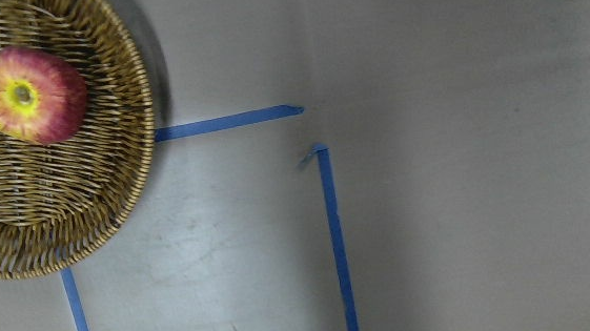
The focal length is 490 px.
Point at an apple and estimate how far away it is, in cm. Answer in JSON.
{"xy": [29, 92], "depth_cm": 33.9}
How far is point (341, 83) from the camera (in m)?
0.39
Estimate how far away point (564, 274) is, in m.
0.43
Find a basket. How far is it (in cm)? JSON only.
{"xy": [23, 209], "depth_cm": 41.7}
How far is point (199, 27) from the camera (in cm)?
38.4
